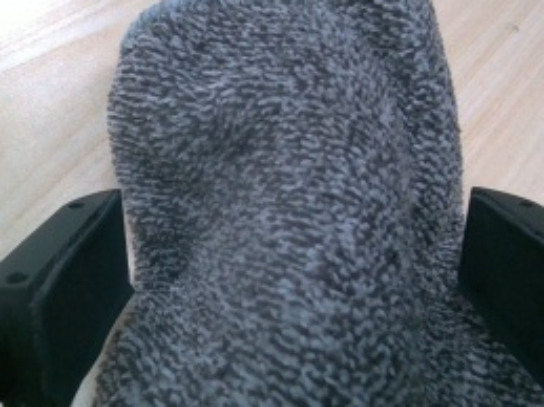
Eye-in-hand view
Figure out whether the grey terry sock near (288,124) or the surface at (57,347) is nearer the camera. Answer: the surface at (57,347)
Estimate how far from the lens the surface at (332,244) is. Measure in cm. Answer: 7.7cm
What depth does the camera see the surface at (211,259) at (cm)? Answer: 9.4cm
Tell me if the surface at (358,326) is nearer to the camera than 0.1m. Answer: yes
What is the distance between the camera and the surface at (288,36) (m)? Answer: 0.098m
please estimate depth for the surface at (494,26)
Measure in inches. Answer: 7.6in
